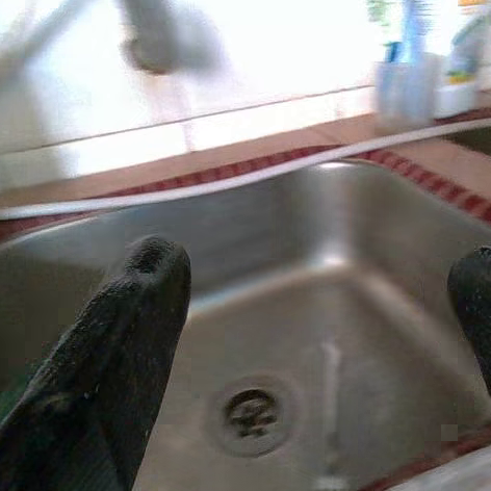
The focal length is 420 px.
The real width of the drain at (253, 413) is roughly 71 mm.
